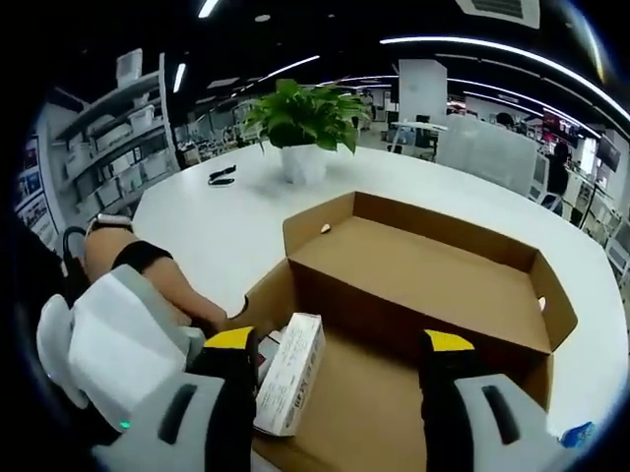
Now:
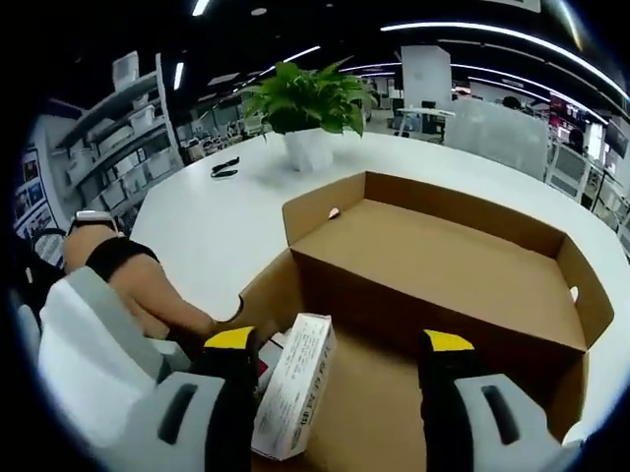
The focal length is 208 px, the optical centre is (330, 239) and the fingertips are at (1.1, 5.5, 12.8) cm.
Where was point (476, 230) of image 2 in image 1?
[454, 247]
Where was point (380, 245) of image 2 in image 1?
[365, 258]
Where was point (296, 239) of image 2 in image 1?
[293, 250]
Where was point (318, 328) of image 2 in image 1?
[310, 325]
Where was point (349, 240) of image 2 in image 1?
[341, 254]
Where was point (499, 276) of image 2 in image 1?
[471, 288]
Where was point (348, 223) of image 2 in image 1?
[339, 238]
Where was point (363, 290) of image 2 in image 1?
[350, 295]
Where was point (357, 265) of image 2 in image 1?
[348, 275]
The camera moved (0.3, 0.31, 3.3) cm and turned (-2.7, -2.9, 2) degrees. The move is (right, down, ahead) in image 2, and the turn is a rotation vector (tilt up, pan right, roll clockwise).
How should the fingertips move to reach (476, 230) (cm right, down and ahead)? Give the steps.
Match in image 1: (454, 247)
Lens distortion: too large to triangulate
Depth by eye ~ 20.7 cm
Right of the camera ~ 17.9 cm
Down from the camera ~ -1.1 cm
From the fingertips = (right, down, depth) - fingertips = (17.9, -1.1, 20.7) - (1.1, 5.5, 12.8) = (16.8, -6.6, 7.9) cm
Between the fingers? no
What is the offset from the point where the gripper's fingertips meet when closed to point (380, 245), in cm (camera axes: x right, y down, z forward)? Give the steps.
Match in image 1: (365, 258)
Lens distortion: small
With the camera's turn undone = (365, 258) rotated by (2.7, 2.9, -2) degrees = (376, 247)
Shift in x = 376 - 380 = -4 px, too small to triangulate
Depth by eye ~ 18.2 cm
Right of the camera = (x - centre x) * depth / focal length = (380 - 330) * 18.2 / 208 = 4.4 cm
Down from the camera = (y - centre y) * depth / focal length = (245 - 239) * 18.2 / 208 = 0.5 cm
From the fingertips = (right, down, depth) - fingertips = (4.4, 0.5, 18.2) - (1.1, 5.5, 12.8) = (3.3, -5.0, 5.4) cm
Between the fingers? no
